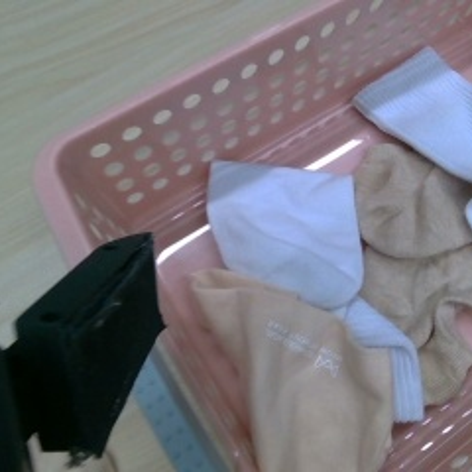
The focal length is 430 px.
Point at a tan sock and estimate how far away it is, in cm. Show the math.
Location: (415, 290)
Endpoints: (427, 259), (435, 402)
Apparent size = √((435 - 427)² + (402 - 259)²) = 143 px
True size ≈ 7.3 cm
Depth = focal length × true size / apparent size = 430 × 7.3 / 143 = 22.0 cm
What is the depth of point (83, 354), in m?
0.066
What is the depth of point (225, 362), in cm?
22.2
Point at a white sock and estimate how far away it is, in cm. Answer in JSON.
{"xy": [465, 128], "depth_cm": 25.3}
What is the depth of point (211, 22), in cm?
29.3
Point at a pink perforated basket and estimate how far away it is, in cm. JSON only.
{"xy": [256, 109], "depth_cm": 22.7}
